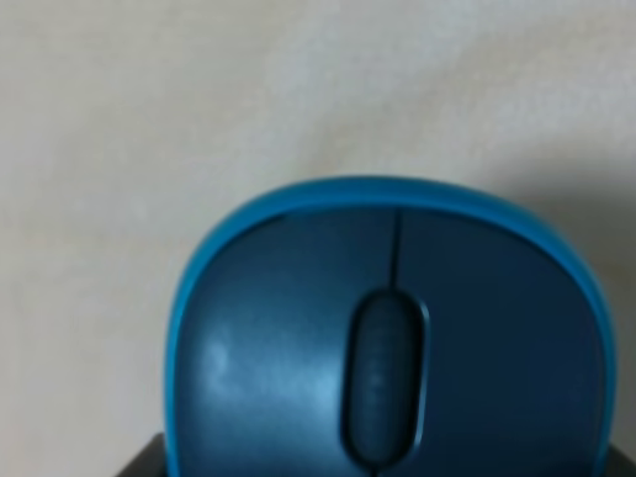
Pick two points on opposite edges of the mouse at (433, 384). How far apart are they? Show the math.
Actual size: about 5.8 cm
Edge pixels: (165, 384), (614, 384)
Size in the image = 614 - 165 = 449 px
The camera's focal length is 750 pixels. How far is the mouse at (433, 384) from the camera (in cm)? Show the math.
Depth = focal length * actual size / size in the image = 750 * 5.8 / 449 = 9.7 cm
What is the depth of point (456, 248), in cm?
9.3
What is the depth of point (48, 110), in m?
0.166
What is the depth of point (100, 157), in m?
0.169
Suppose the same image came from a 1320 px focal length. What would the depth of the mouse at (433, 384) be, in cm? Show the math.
Depth = focal length * actual size / size in the image = 1320 * 5.8 / 449 = 17.1 cm
